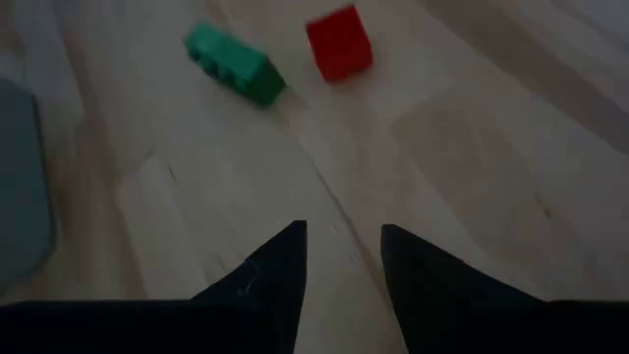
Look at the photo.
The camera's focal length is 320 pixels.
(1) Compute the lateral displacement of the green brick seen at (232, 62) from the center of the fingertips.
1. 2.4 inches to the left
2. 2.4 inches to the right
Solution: 1
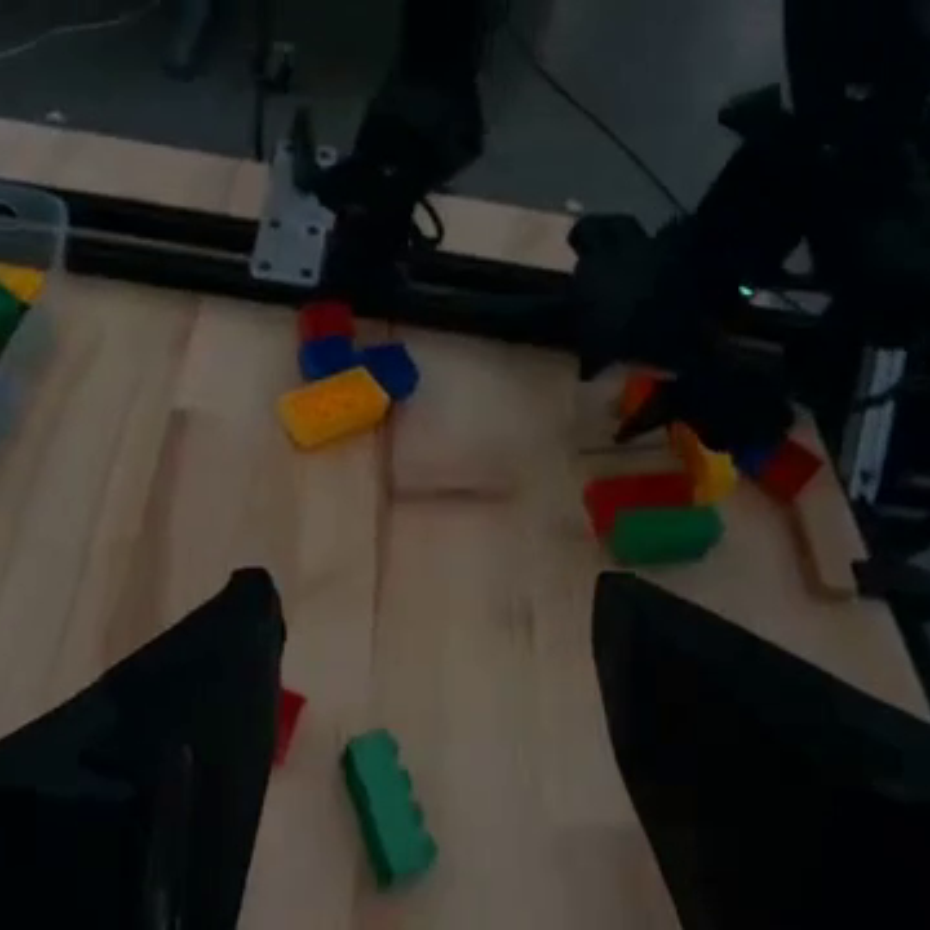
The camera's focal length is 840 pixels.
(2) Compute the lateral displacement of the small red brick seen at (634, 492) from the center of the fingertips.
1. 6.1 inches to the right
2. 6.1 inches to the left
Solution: 1
